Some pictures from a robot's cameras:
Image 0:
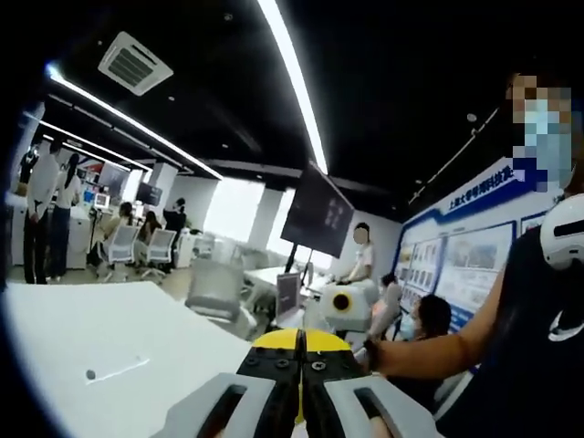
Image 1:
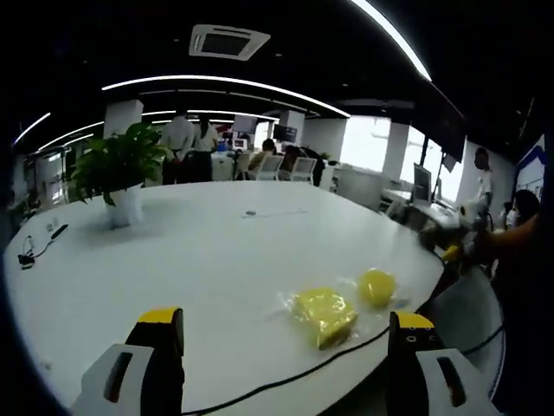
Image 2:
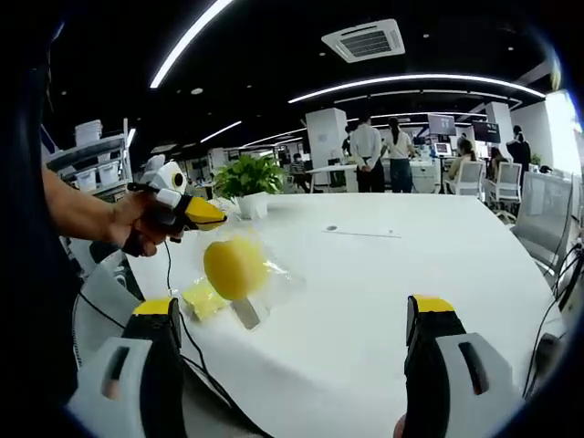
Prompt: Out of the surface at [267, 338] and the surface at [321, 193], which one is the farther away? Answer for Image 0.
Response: the surface at [321, 193]

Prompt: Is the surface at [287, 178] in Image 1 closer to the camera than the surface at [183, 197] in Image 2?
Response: no

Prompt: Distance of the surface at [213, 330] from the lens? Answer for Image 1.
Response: 22.4 centimeters

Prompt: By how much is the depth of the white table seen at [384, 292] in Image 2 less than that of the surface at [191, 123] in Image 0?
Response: 242.9 centimeters

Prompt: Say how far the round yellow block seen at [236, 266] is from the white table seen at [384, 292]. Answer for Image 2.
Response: 29.0 centimeters

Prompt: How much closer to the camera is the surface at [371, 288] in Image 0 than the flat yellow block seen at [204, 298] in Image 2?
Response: 8.0 centimeters

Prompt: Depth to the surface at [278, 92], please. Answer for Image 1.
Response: 423.6 centimeters

